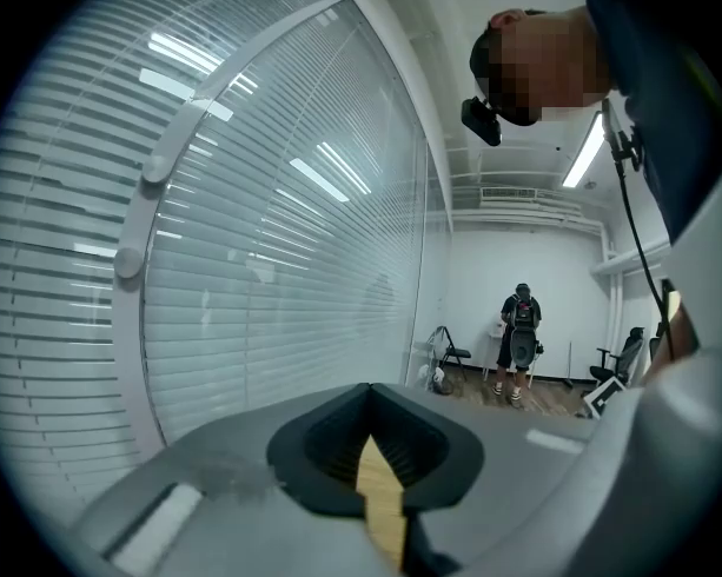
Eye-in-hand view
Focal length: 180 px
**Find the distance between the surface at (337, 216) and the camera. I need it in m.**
0.42 metres.

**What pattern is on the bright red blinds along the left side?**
The blinds are white or grey, not red.

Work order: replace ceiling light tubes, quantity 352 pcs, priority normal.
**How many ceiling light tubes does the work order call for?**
352 pcs

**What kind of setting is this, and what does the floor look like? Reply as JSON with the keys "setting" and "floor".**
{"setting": "indoor room", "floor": "brown wood-look"}

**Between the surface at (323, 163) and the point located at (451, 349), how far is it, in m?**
2.85 metres.

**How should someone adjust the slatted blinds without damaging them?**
Tilt or raise them gently with their control rather than pulling on the thin slats.

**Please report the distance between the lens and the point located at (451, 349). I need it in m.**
2.48 metres.

